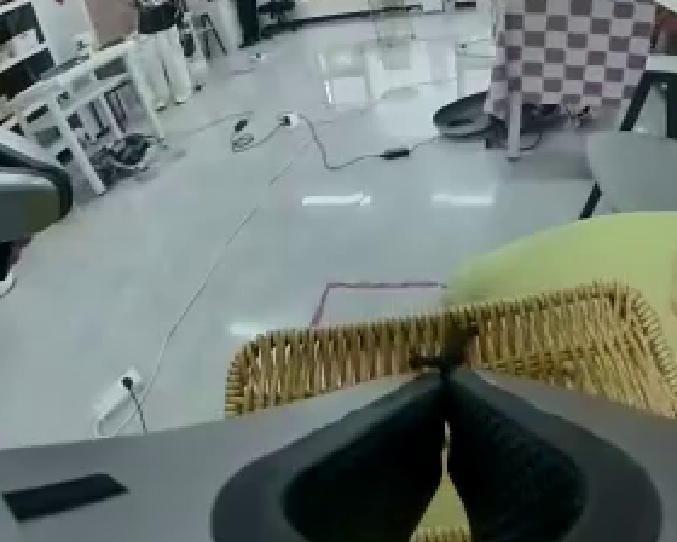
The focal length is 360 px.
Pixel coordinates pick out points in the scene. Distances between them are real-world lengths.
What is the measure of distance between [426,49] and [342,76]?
898 mm

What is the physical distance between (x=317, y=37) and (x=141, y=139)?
2.799 m

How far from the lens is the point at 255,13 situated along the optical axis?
175.43 inches

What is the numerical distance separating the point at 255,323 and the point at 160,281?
56.4 cm

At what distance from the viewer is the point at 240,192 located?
1.926 m

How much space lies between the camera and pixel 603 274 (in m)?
0.263

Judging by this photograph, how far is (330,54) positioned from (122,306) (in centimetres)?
306.6

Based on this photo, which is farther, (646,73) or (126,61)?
(126,61)

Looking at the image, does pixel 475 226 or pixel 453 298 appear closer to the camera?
pixel 453 298

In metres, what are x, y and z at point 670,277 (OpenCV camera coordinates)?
(0.279, 0.020, 0.233)

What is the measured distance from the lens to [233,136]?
2442mm

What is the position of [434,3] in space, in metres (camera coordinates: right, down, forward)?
(1.087, -3.534, 3.912)

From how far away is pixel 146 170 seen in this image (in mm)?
2421

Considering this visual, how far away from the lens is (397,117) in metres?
2.093

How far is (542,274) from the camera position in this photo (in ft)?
0.937

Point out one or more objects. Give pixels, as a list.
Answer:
- wicker lid [566, 337]

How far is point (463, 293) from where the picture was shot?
0.301 metres

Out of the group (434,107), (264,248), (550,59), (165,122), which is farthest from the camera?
(165,122)
